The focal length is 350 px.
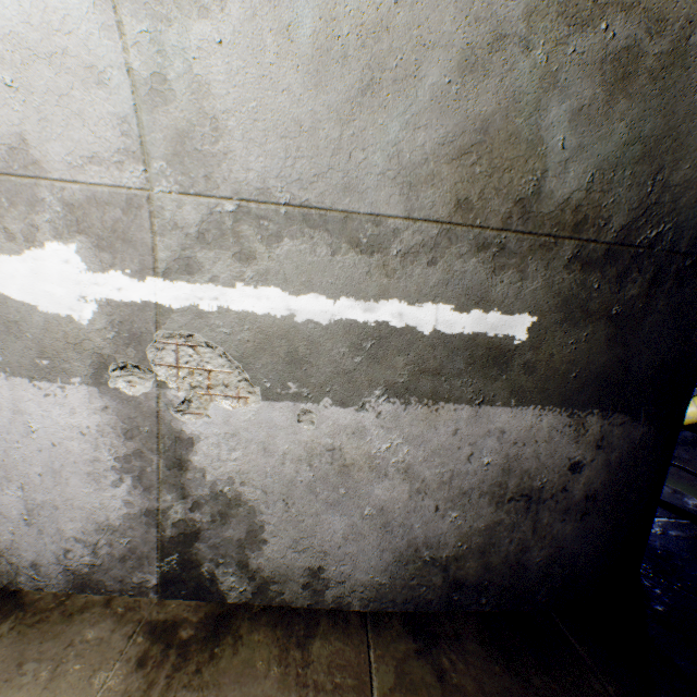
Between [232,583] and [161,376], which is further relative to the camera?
[232,583]

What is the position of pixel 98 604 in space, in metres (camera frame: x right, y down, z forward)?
(-1.42, 1.45, 1.98)

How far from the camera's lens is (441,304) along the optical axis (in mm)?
1763

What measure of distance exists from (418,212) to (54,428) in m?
2.17

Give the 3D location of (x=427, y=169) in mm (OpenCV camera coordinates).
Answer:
(346, -785, 1527)

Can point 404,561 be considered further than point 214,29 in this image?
Yes

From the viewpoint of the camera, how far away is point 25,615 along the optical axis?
1875 millimetres

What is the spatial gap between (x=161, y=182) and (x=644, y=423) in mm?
2905

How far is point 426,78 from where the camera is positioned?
4.45ft

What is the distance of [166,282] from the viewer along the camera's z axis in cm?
170

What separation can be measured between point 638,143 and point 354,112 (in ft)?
4.06

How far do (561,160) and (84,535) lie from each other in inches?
122

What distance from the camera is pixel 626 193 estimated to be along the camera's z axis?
1.62 metres

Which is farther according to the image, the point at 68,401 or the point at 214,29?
the point at 68,401

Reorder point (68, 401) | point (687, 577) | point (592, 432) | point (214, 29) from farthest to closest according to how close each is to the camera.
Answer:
point (687, 577) → point (592, 432) → point (68, 401) → point (214, 29)

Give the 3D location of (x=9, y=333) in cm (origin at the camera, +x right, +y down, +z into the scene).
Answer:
(-170, -7, 175)

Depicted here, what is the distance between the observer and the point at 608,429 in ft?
6.69

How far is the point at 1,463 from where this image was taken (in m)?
1.88

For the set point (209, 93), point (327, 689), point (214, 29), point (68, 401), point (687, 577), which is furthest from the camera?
point (687, 577)

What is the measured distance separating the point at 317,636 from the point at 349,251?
2.08 metres

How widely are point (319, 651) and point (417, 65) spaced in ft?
9.06

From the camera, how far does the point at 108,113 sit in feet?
4.72

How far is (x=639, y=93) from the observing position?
55.2 inches
